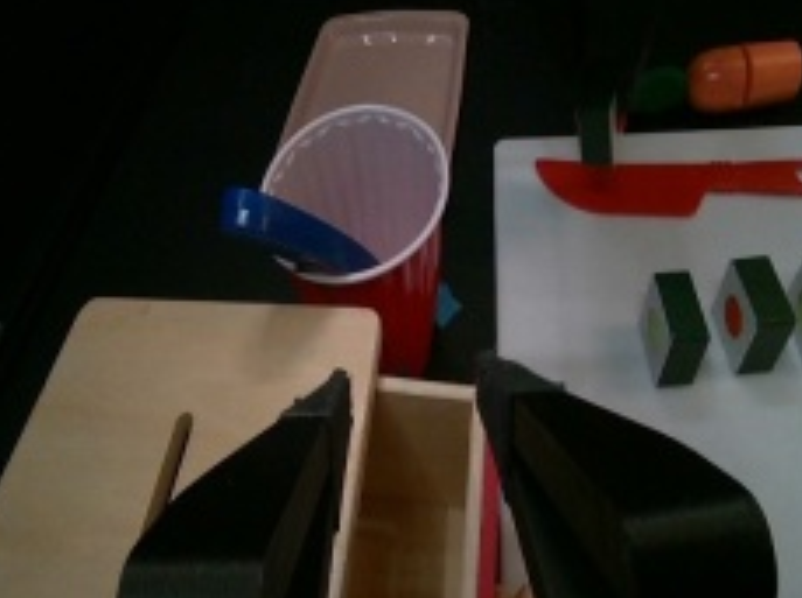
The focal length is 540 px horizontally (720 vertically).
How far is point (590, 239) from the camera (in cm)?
36.0
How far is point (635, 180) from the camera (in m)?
0.378
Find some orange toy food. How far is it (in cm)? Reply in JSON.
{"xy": [751, 75], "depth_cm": 37.9}
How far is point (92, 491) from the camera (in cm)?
19.6
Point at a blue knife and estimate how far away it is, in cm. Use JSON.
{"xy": [264, 215], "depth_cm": 19.4}
